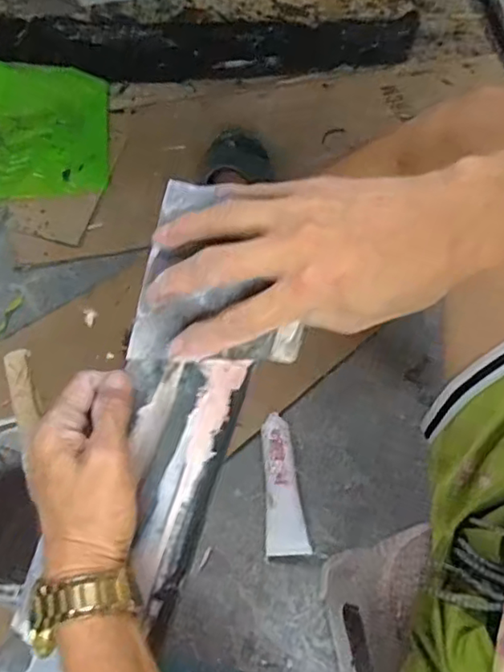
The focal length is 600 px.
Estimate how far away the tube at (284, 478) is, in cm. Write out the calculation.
Opposite edges: (276, 412), (287, 558)
Actual size ≈ 18.1 cm
Size in the image = sqrt((287 - 276)^2 + (558 - 412)^2) = 146 px
Depth = focal length * actual size / size in the image = 600 * 18.1 / 146 = 74.4 cm
